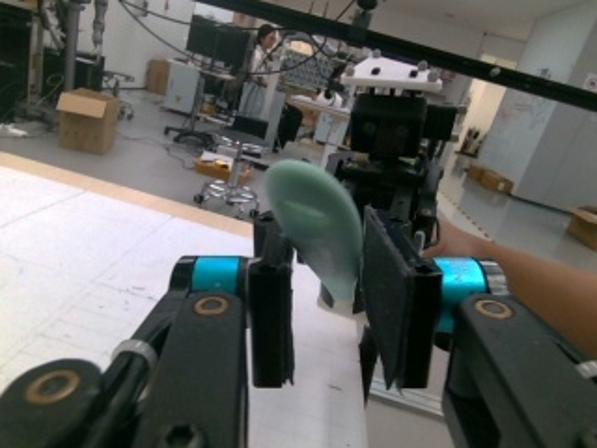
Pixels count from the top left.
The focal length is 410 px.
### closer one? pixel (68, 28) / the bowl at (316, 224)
bowl at (316, 224)

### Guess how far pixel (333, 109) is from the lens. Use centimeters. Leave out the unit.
319.7

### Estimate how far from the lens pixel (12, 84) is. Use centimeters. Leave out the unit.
295.3

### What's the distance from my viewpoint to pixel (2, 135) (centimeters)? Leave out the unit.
254.4

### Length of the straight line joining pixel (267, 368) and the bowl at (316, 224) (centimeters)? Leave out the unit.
3.6

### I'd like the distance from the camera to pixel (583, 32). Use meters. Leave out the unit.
4.278

